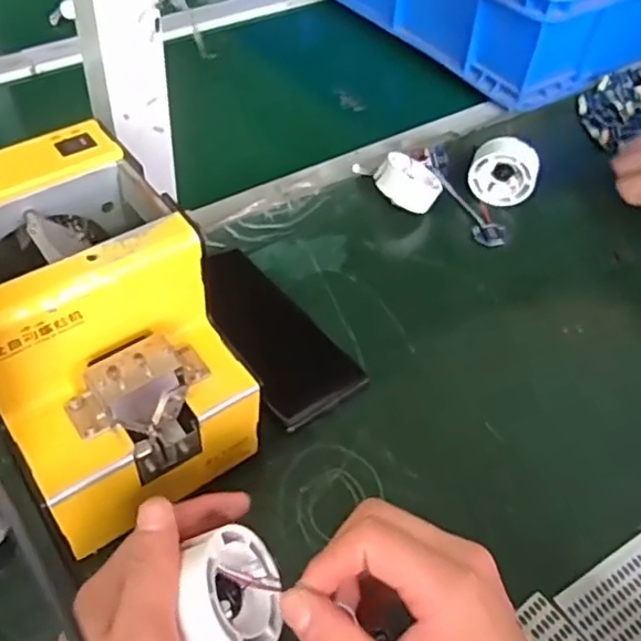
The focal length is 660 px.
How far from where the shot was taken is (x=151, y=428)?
33.9 centimetres

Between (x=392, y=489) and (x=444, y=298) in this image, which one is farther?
(x=444, y=298)

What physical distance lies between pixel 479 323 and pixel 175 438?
261mm

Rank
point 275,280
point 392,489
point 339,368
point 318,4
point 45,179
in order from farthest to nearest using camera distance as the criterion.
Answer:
point 318,4
point 275,280
point 339,368
point 392,489
point 45,179

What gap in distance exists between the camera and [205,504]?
30.6 centimetres

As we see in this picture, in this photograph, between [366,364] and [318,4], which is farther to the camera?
[318,4]

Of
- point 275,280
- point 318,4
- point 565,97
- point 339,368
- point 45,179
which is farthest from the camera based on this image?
point 318,4

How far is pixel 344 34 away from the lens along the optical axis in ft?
2.73

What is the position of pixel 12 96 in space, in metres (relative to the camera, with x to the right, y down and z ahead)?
(-0.502, -0.364, 1.051)

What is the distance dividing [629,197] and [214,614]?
482 millimetres

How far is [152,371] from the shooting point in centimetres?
33.0

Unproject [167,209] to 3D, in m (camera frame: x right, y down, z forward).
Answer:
(-0.083, -0.059, 0.352)

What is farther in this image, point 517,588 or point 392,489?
point 392,489

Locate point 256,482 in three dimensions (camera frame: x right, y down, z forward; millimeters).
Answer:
(-40, 99, 400)

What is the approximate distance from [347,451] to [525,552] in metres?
0.12

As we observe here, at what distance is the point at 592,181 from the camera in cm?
63.8

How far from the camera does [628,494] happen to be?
414 mm

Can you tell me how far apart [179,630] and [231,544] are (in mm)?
43

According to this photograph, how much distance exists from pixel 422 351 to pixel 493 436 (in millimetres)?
80

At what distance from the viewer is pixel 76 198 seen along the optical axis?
375 mm

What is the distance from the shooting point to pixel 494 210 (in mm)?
606

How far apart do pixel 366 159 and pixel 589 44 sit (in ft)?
0.88

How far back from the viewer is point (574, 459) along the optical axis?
424 millimetres
